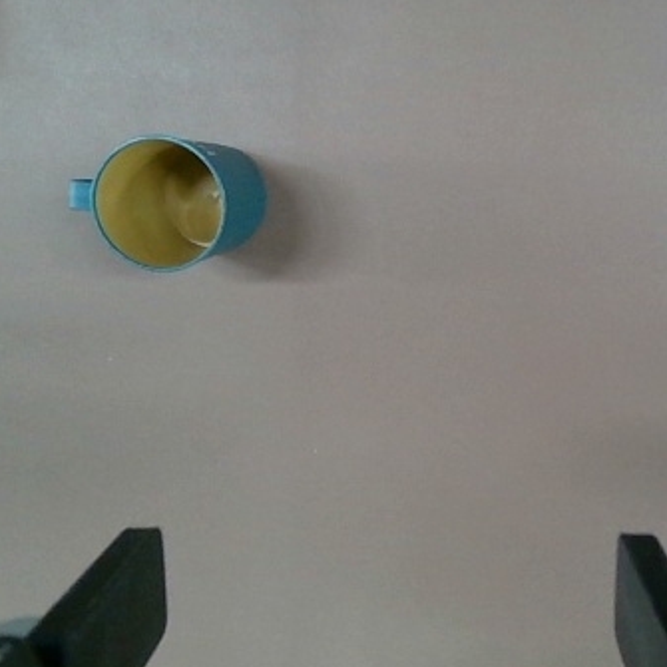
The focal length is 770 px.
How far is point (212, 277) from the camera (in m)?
0.56
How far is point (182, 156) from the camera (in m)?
0.54
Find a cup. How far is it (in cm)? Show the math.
Position in the image: (172, 202)
Edges: (100, 228), (254, 163)
Size in the image = sqrt((254 - 100)**2 + (228 - 163)**2) = 167 px
Real size ~ 10.9 cm
Depth = focal length * real size / size in the image = 770 * 10.9 / 167 = 50.3 cm
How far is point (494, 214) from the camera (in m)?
0.54
